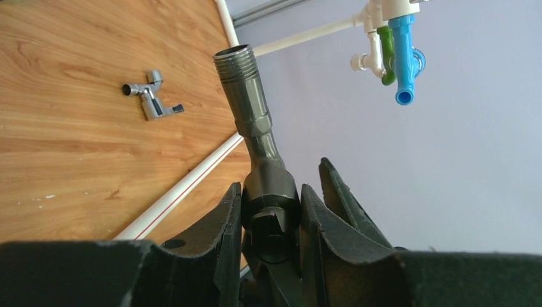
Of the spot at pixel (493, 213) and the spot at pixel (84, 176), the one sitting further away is the spot at pixel (493, 213).
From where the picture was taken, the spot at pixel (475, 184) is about 28.2in away.
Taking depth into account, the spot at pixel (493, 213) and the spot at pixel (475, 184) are 3.3in apart.
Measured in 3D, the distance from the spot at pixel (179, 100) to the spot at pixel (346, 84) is 19.8in.
